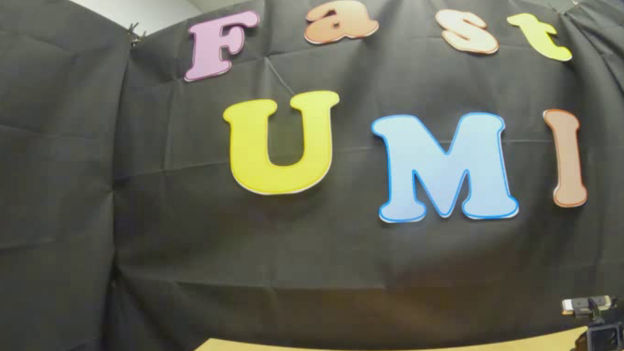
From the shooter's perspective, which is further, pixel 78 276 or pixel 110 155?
pixel 110 155

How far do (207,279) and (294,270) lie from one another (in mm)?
271

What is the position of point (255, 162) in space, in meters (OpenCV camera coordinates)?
(-0.156, -0.044, 0.823)

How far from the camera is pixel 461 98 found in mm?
748

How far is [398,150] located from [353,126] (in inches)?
5.71

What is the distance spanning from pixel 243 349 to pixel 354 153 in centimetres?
67.6

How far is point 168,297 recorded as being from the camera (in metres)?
0.784

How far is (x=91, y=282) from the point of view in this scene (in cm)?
73.4

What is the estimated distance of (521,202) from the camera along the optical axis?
2.162ft

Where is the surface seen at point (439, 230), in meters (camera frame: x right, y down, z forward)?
(0.326, 0.144, 0.694)

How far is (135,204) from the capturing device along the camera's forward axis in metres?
0.873

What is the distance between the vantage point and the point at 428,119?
753 millimetres

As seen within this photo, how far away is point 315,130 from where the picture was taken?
0.817m

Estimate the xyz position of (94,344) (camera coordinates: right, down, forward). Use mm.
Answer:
(-743, 600, 640)

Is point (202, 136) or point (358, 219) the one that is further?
point (202, 136)

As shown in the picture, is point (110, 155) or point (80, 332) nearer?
point (80, 332)

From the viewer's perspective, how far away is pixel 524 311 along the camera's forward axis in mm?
594

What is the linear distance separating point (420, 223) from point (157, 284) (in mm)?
819

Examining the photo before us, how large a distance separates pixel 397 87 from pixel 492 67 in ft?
1.130

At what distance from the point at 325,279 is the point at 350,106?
0.545 metres

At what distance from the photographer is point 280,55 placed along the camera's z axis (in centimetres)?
89.4
